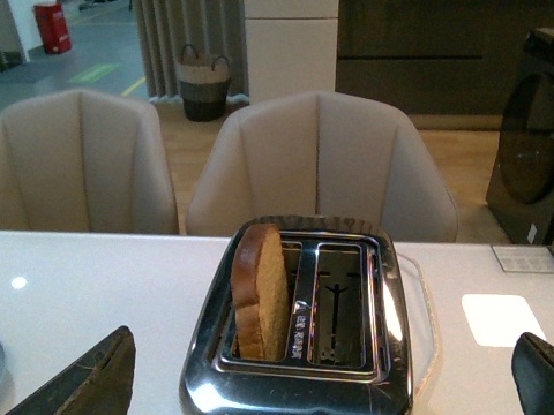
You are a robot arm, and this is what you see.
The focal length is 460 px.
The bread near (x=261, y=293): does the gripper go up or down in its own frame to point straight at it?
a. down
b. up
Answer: a. down
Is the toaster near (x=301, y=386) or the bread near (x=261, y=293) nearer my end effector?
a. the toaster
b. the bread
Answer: a. the toaster
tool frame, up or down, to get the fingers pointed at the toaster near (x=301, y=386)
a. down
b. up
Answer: a. down
